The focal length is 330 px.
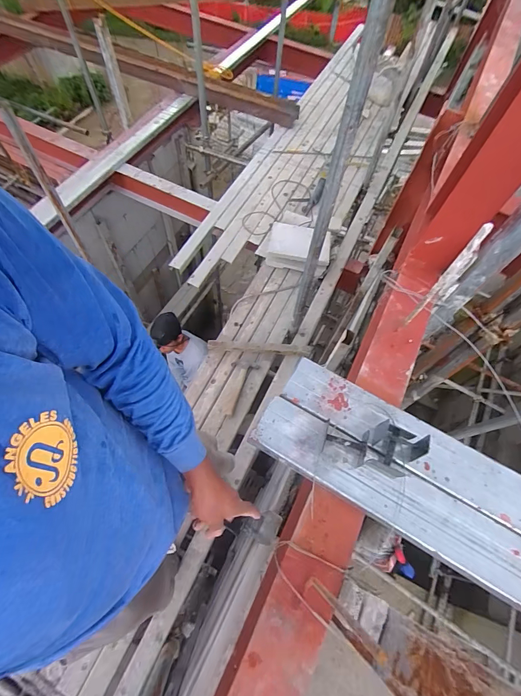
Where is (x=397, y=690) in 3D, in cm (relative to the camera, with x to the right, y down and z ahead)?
(15.2, 37.9, 36.4)

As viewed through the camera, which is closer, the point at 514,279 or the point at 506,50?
the point at 514,279

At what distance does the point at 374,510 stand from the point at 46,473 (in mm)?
509

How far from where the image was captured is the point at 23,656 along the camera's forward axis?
30.0cm

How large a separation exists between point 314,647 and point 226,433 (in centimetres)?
105.5

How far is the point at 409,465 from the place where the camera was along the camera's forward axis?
0.607 m

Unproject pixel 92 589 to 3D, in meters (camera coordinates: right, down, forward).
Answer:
(-0.172, 0.247, 0.337)

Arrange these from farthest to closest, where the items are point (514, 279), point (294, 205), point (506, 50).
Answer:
point (294, 205) > point (506, 50) > point (514, 279)

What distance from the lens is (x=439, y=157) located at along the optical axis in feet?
4.362

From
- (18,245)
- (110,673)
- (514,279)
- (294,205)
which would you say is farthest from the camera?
(294,205)

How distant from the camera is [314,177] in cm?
239.8

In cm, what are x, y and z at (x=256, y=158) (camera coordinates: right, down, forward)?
(-2.8, -142.5, 247.6)

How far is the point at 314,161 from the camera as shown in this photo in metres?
2.517

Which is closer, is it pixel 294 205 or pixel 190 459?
pixel 190 459

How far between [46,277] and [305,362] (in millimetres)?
514

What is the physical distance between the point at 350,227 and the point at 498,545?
6.749 feet

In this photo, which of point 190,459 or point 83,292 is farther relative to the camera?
point 190,459

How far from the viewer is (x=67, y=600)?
30.3 cm

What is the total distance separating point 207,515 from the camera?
54.2cm

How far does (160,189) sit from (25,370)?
102.21 inches

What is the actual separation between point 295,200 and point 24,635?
2.428 meters

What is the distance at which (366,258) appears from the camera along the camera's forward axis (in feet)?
6.530

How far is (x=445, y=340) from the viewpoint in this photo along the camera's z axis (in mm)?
1220
